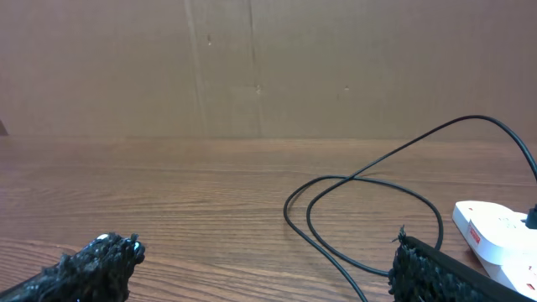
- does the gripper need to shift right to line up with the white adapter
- yes
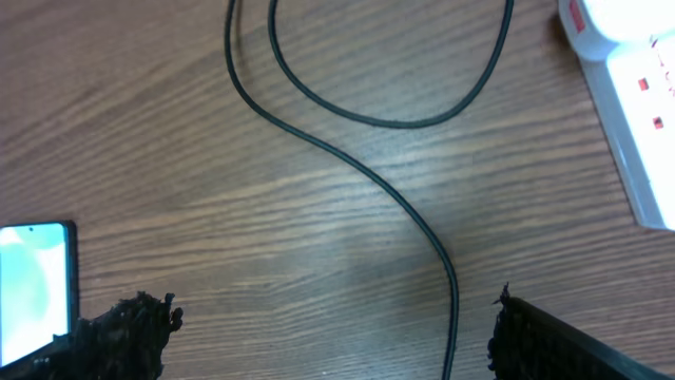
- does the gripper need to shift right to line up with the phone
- no
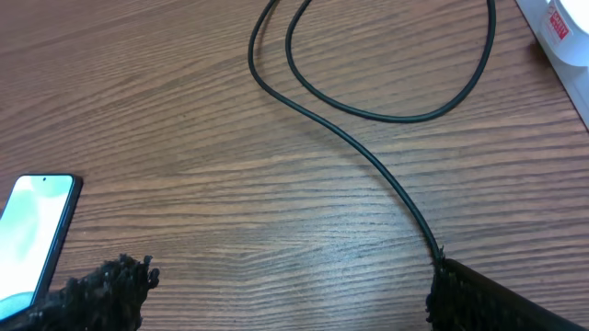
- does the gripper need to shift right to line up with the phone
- no
